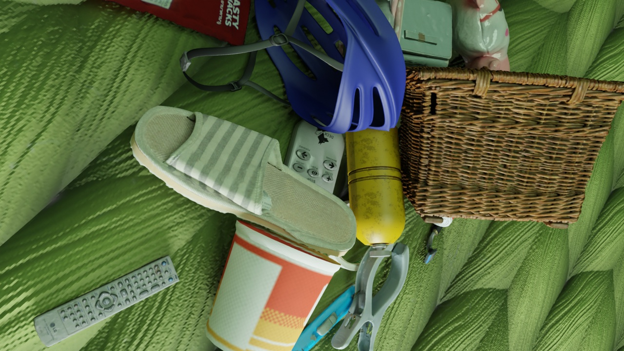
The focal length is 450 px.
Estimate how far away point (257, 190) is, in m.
0.459
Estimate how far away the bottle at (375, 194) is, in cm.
57.3
